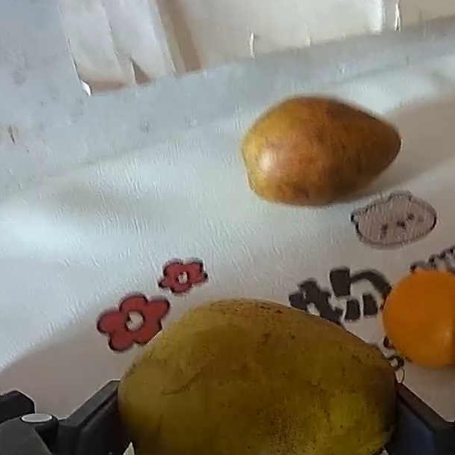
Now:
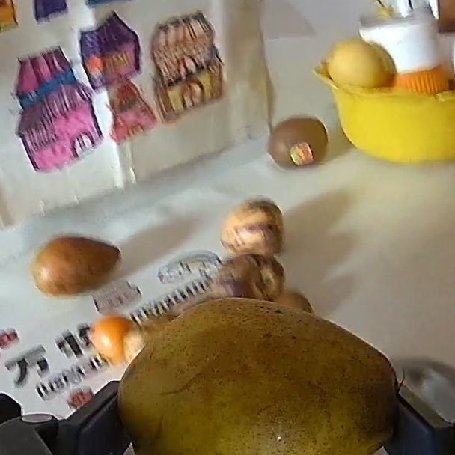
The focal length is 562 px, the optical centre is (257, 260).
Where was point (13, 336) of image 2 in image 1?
[198, 273]
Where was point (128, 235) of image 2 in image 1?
[390, 110]
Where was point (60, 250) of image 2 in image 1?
[306, 122]
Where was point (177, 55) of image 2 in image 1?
out of view
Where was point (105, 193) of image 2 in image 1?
[350, 37]
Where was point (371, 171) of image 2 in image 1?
out of view
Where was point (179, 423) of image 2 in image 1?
moved
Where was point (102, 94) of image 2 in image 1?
out of view
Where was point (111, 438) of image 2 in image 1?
on the gripper
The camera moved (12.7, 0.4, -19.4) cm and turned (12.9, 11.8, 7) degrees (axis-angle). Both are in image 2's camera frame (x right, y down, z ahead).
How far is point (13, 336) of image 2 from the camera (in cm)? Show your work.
Match in image 1: (198, 273)
Lens distortion: too large to triangulate
Depth ≈ 42.4 cm
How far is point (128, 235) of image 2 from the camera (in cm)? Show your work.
Match in image 1: (390, 110)
Lens distortion: too large to triangulate
Depth ≈ 53.5 cm
